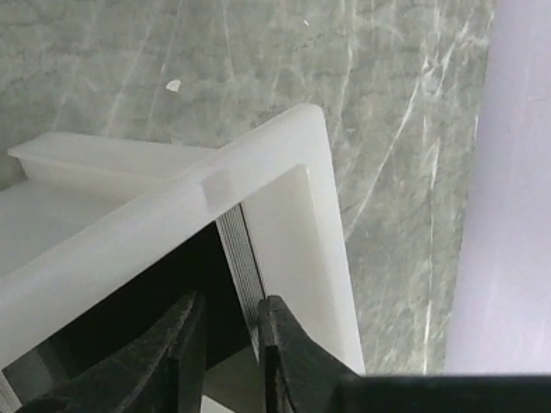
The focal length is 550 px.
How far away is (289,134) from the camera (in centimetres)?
11.9

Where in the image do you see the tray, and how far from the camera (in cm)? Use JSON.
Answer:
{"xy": [278, 172], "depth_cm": 11.9}

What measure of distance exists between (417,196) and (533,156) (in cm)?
14.0

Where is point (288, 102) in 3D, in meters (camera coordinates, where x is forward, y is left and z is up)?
(0.234, -0.005, 0.044)

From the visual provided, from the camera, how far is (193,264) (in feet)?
0.452

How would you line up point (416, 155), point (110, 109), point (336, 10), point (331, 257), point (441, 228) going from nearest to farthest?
point (331, 257) → point (110, 109) → point (336, 10) → point (416, 155) → point (441, 228)

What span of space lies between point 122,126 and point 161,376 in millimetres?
106

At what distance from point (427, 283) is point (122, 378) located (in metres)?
0.310

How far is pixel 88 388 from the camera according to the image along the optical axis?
81 millimetres

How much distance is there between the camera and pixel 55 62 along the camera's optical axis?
0.511 ft

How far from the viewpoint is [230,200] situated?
0.112m

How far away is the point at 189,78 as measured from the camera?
19.3cm

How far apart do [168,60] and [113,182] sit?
0.077 metres

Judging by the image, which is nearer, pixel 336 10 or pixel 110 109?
pixel 110 109

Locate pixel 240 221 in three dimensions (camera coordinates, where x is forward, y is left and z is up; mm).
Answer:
(128, 8, -4)

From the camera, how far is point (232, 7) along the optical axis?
0.203m

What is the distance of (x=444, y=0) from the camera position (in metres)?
0.322

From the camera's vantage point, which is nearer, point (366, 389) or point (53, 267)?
point (366, 389)
